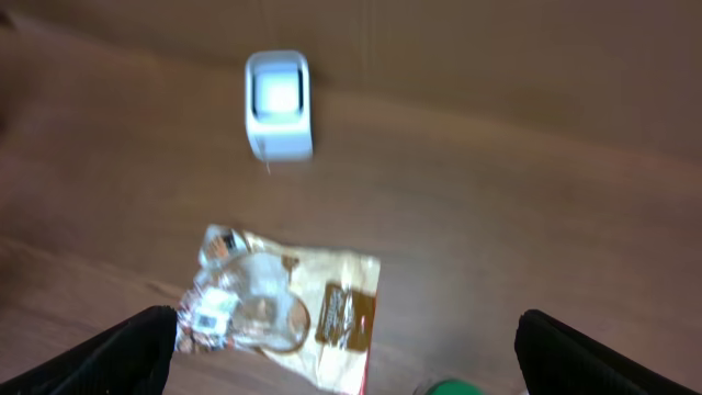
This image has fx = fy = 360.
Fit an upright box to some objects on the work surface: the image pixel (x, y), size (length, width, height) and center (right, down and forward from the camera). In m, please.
white plastic container: [278, 86], [0.127, 0.088, 0.092], [-0.100, -0.128, 0.514] m

